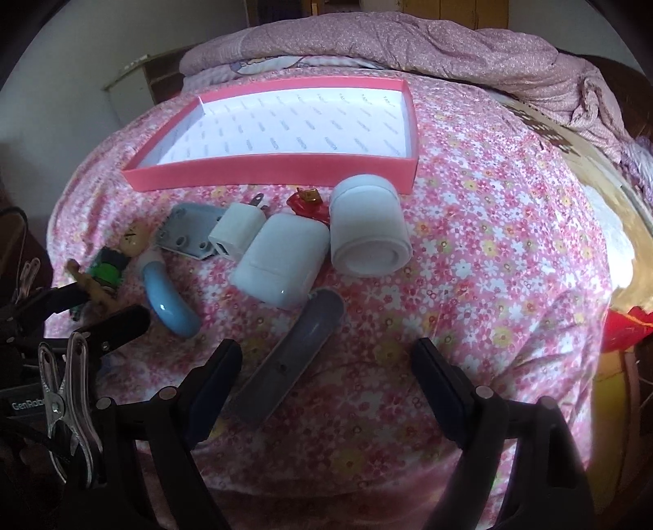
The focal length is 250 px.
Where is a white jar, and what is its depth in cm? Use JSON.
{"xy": [367, 228], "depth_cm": 11.5}
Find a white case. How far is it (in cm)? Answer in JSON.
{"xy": [282, 261], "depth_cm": 13.2}
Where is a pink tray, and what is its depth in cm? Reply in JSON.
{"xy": [269, 171], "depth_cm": 16.7}
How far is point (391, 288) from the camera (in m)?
0.139
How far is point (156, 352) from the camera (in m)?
0.127
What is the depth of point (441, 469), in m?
0.082
